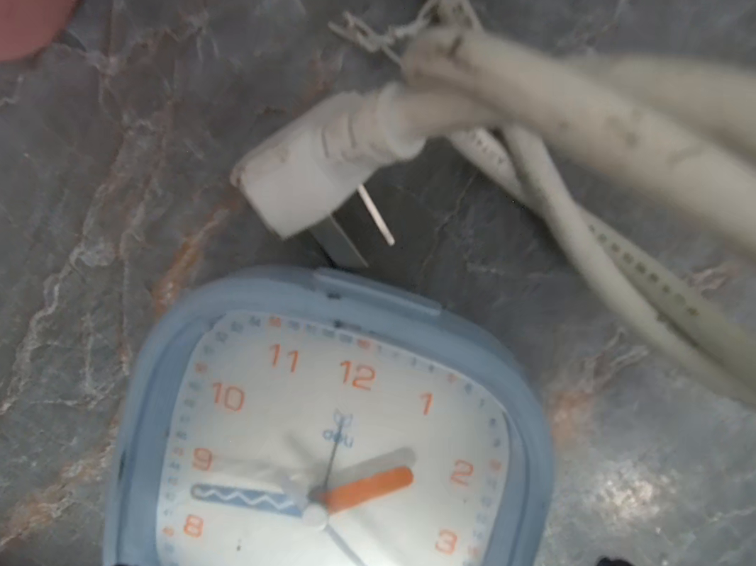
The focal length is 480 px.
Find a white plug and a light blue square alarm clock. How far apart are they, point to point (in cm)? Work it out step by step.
White plug: at (300, 173), depth ≈ 9.0 cm
Light blue square alarm clock: at (333, 481), depth ≈ 10.6 cm
Offset across the image ≈ 6.0 cm
Depth offset = 10.6 − 9.0 = 1.6 cm
Straight-line distance = √(offset across the image² + depth offset²) = √(6.0² + 1.6²) = 6.2 cm
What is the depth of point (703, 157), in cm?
4.4
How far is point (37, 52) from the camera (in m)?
0.128
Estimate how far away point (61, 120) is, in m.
0.130
